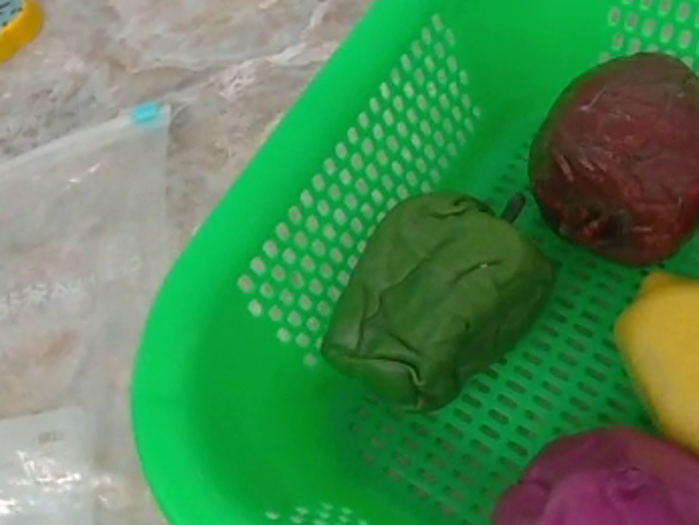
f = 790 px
1. Does the wrinkled maroon round fruit located at <637, 148> sit sideways between the dark green pepper located at <447, 285> and the image's right edge?
Yes
2. Starting at the wrinkled maroon round fruit located at <637, 148> in the picture, which direction, right or left, leads horizontally to the dark green pepper located at <447, 285>?
Left
3. With a dark bar growing down from the image's top, would the wrinkled maroon round fruit located at <637, 148> stay uncovered longer than the dark green pepper located at <447, 285>?
No
